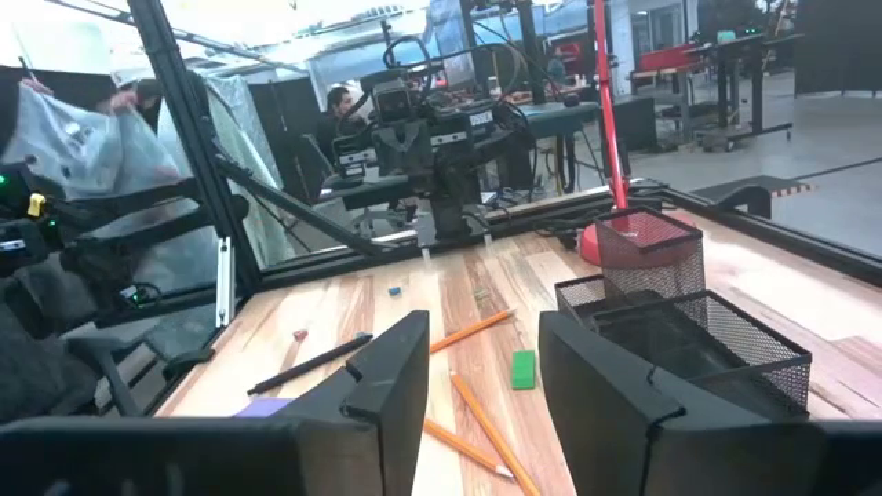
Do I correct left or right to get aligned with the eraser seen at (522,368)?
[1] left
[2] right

2

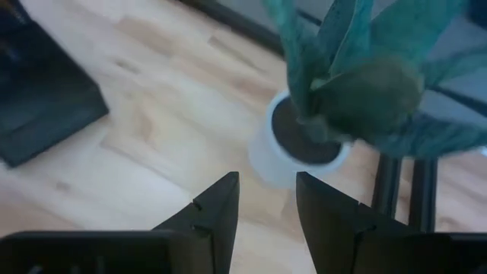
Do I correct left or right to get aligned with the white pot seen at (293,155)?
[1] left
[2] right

2

